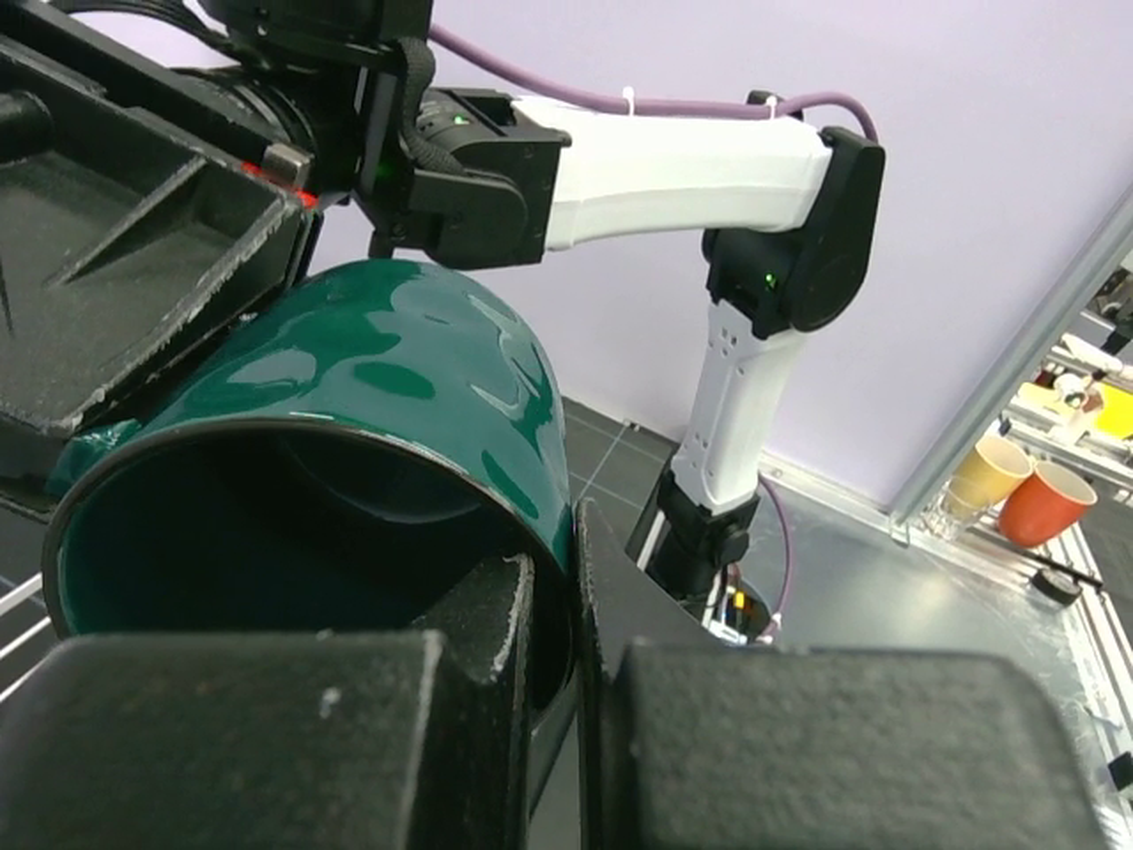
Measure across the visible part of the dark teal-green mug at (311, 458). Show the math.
Actual span ≈ 8.0 cm
Endpoints: (104, 428), (569, 496)
Span in pixels = sqrt((569 - 104)^2 + (496 - 428)^2) = 470 px
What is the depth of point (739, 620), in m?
0.705
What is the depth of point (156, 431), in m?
0.100
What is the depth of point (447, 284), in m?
0.164
